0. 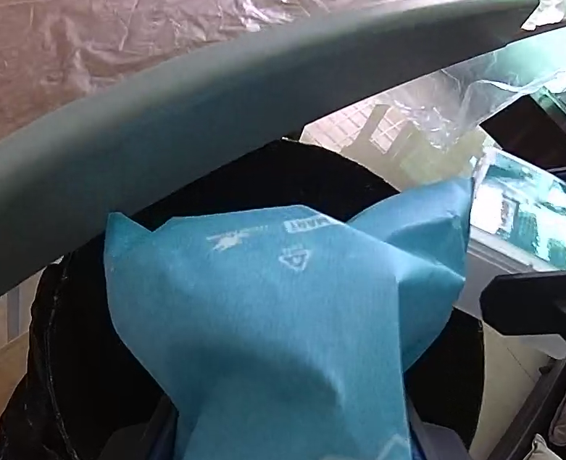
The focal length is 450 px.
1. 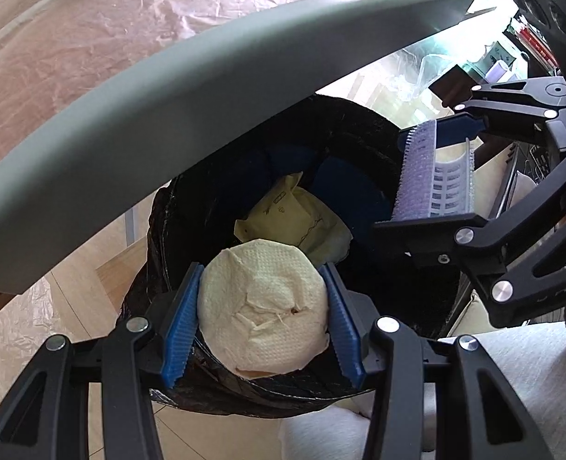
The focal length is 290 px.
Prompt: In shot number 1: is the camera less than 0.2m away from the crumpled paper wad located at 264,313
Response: yes

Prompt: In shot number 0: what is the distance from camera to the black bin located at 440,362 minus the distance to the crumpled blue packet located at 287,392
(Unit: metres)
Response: 0.166m

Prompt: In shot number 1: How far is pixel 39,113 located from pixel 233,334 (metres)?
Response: 0.098m

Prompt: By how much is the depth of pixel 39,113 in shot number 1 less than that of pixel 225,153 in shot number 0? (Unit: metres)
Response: 0.053m

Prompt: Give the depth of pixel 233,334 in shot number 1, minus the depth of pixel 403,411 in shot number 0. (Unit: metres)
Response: 0.022m

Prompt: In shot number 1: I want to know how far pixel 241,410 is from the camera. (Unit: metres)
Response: 0.154m

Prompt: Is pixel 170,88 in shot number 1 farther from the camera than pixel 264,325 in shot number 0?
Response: no

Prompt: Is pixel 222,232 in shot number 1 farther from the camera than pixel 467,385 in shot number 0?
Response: yes

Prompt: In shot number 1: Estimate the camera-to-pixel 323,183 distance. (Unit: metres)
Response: 0.304m

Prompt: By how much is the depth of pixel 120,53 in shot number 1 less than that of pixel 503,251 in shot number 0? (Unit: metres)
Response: 0.041m

